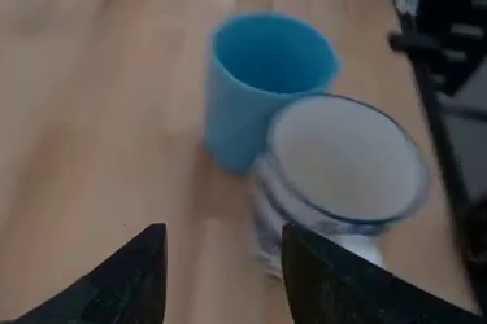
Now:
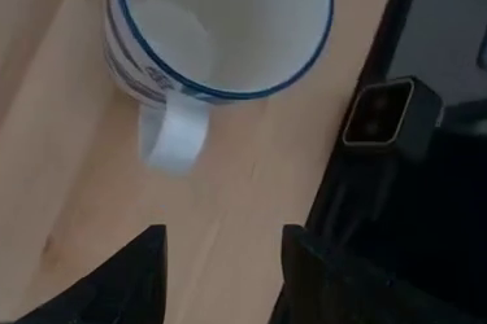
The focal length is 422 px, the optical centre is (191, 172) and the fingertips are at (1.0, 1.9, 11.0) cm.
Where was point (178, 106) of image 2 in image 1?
[352, 243]
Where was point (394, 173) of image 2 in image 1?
out of view
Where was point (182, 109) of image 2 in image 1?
[355, 244]
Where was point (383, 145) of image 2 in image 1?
out of view
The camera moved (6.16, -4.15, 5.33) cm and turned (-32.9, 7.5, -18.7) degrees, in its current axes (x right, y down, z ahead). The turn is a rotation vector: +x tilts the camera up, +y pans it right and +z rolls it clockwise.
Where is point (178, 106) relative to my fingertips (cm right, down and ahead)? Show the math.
Match in image 1: (352, 243)
Lens distortion: small
With the camera's turn undone = (352, 243) rotated by (32.9, -7.5, 18.7) degrees = (305, 38)
Shift in x = 305 − 178 = 127 px
Pixels from centre = 305 − 191 = 114 px
Depth = (focal length × move right − pixels from centre × move ahead) ÷ shift = (422 × 6.16 − 114 × 5.33) ÷ 127 = (2599.52 − 607.62) ÷ 127 = 1991.9 ÷ 127 = 15.7 cm
Right of the camera = (x − centre x) × depth ÷ focal length = (178 − 191) × 15.7 ÷ 422 = -0.5 cm
Down from the camera = (y − centre y) × depth ÷ focal length = (106 − 172) × 15.7 ÷ 422 = -2.5 cm
Offset = (right, down, depth) − fingertips = (-0.5, -2.5, 15.7) − (1.0, 1.9, 11.0) = (-1.5, -4.4, 4.7) cm
Between the fingers? no
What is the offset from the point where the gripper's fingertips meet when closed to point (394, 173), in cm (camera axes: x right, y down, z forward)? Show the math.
Match in image 1: out of view, so can't triangulate
Estimated depth ≈ 25.6 cm
Right of the camera = (x − centre x) × depth ÷ focal length = (394 − 191) × 25.6 ÷ 422 = 12.3 cm
Down from the camera = (y − centre y) × depth ÷ focal length = (173 − 172) × 25.6 ÷ 422 = 0.1 cm
Offset = (right, down, depth) − fingertips = (12.3, 0.1, 25.6) − (1.0, 1.9, 11.0) = (11.3, -1.8, 14.6) cm
Between the fingers? no
